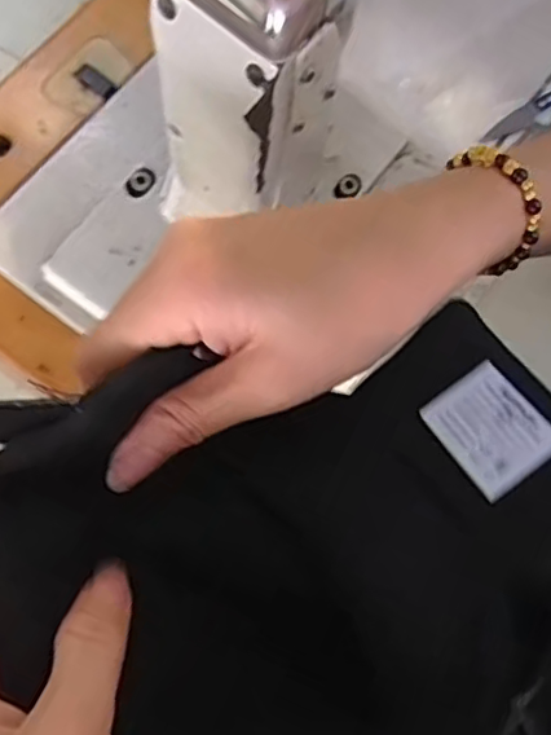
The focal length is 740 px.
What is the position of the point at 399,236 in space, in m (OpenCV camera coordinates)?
(0.038, -0.041, 0.225)

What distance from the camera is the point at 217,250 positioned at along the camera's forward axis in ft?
0.70

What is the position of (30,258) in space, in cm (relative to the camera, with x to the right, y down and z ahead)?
(-12.1, -5.5, 38.6)

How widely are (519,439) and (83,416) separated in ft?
0.42

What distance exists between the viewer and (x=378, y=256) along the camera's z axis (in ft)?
0.72

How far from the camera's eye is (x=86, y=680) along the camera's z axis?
20.2 centimetres

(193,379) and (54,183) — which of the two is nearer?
(193,379)

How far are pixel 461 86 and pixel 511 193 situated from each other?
0.671 ft

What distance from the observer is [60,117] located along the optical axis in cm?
41.4

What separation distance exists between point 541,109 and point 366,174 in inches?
4.37

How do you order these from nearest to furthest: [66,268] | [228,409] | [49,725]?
[49,725], [228,409], [66,268]

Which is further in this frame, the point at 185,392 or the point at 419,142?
the point at 419,142

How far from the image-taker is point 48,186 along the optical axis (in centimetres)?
39.9

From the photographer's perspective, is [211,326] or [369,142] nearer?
[211,326]

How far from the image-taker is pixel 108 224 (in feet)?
1.28

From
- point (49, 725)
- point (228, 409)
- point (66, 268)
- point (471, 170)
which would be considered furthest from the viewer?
point (66, 268)

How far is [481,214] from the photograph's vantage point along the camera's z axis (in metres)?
0.24

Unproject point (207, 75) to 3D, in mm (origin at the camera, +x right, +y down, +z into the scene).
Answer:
(-23, -103, 265)

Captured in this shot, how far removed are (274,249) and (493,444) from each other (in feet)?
0.29

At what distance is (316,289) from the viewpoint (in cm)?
21.4

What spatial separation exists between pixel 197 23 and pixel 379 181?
175 millimetres

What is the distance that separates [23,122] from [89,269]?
0.317 ft

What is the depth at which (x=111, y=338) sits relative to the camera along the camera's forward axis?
0.22 metres
